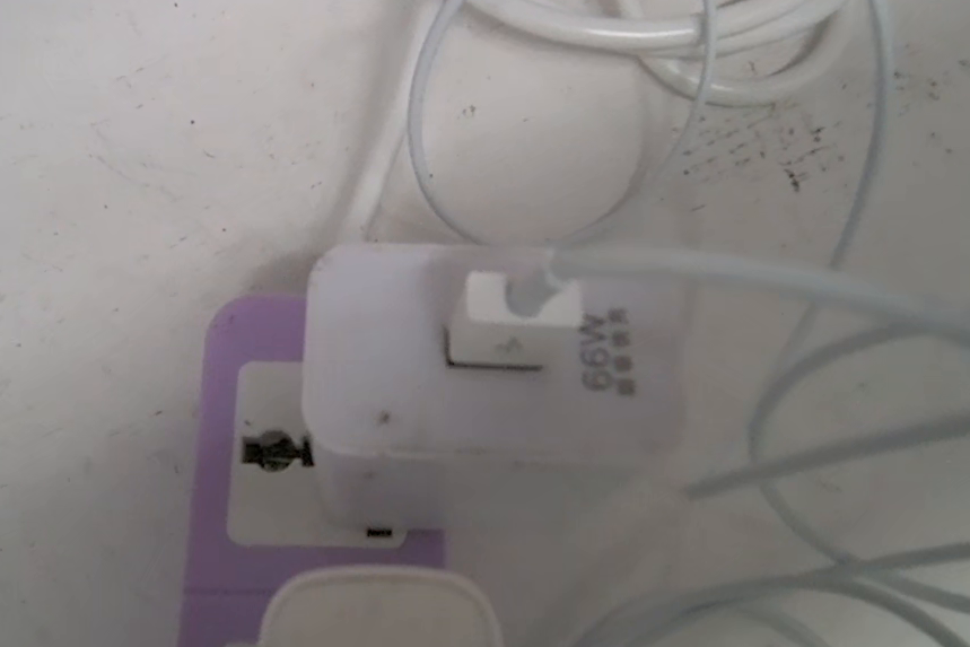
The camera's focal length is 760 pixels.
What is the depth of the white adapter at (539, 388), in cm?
9.9
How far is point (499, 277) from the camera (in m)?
0.095
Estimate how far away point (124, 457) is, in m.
0.176
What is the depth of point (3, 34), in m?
0.216
